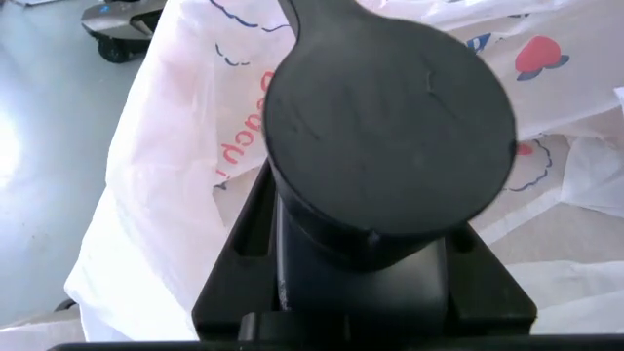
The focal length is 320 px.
Which lies at the greater depth: the spot at pixel 544,252 or the bag at pixel 175,195? Format: JSON
Answer:
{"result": "spot at pixel 544,252"}
Which lies at the greater depth: the spot at pixel 582,282 or the spot at pixel 530,211? Format: JSON
Answer:
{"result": "spot at pixel 530,211"}
How far does the spot at pixel 582,282 sit from the bag at pixel 175,195 in metres? Format: JSON
Answer:
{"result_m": 0.205}
From the viewpoint of this shot, is the spot at pixel 528,24 under 0.3 meters away? Format: JSON
Answer:
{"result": true}
From the spot at pixel 555,71, how far is the spot at pixel 530,211 in metres? Format: JSON
Answer:
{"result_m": 0.092}
